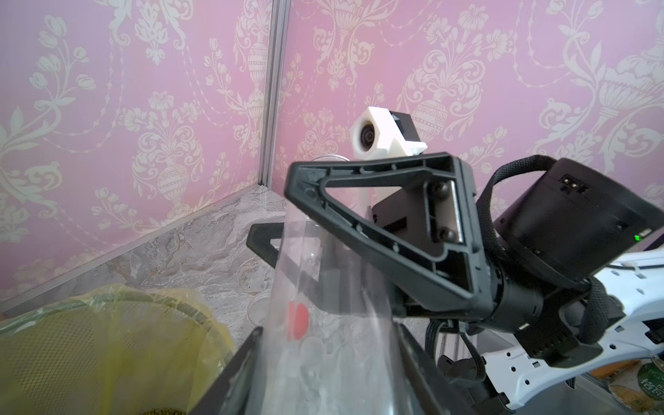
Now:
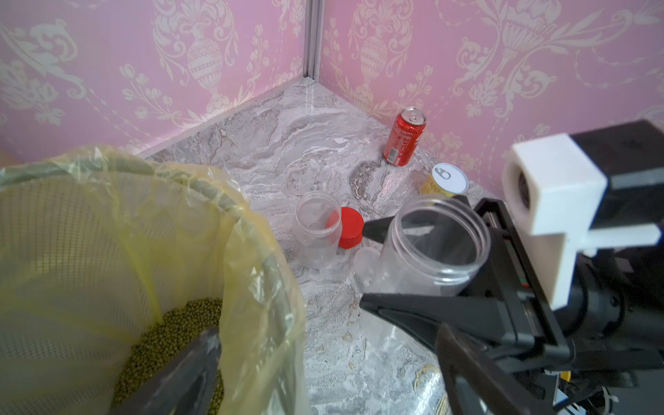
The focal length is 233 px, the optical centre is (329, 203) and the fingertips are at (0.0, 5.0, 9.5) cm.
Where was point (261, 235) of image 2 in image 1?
[224, 338]
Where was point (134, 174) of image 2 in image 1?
[135, 302]
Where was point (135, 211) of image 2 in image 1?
[127, 329]
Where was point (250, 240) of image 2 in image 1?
[217, 343]
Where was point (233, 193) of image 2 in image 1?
[206, 310]
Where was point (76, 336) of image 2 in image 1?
out of view
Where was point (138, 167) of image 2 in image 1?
[140, 297]
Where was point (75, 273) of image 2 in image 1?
[47, 390]
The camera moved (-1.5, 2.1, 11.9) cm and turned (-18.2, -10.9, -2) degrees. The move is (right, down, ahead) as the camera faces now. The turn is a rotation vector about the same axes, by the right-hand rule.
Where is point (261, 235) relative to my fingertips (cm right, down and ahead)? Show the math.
Same point in image 1: (224, 338)
Lens distortion: small
Without the rotation = (224, 338) rotated by (18.2, 10.9, 2) degrees = (280, 245)
Shift in x = 280 − 261 = 19 px
Pixels from centre = 280 − 329 = -49 px
Depth = (focal length × move right − pixels from centre × move ahead) / shift = (233 × (-1.5) − (-49) × 11.9) / 19 = (-349.5 − (-583.1)) / 19 = 233.6 / 19 = 12.3 cm
Right of the camera = (x − centre x) × depth / focal length = (261 − 329) × 12.3 / 233 = -3.6 cm
Down from the camera = (y − centre y) × depth / focal length = (235 − 203) × 12.3 / 233 = 1.7 cm
Offset = (right, down, depth) − fingertips = (-3.6, 1.7, 12.3) − (0.0, 5.0, 9.5) = (-3.6, -3.3, 2.8) cm
If I closed now, would that point be between the fingertips? no
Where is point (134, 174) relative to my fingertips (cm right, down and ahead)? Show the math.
Same point in image 1: (135, 302)
Lens distortion: small
Without the rotation = (135, 302) rotated by (18.2, 10.9, 2) degrees = (209, 211)
Shift in x = 209 − 134 = 75 px
Pixels from centre = 209 − 329 = -120 px
Depth = (focal length × move right − pixels from centre × move ahead) / shift = (233 × (-1.5) − (-120) × 11.9) / 75 = (-349.5 − (-1428)) / 75 = 1078.5 / 75 = 14.4 cm
Right of the camera = (x − centre x) × depth / focal length = (134 − 329) × 14.4 / 233 = -12.1 cm
Down from the camera = (y − centre y) × depth / focal length = (174 − 203) × 14.4 / 233 = -1.8 cm
Offset = (right, down, depth) − fingertips = (-12.1, -1.8, 14.4) − (0.0, 5.0, 9.5) = (-12.1, -6.8, 4.9) cm
If I closed now, would that point be between the fingertips? no
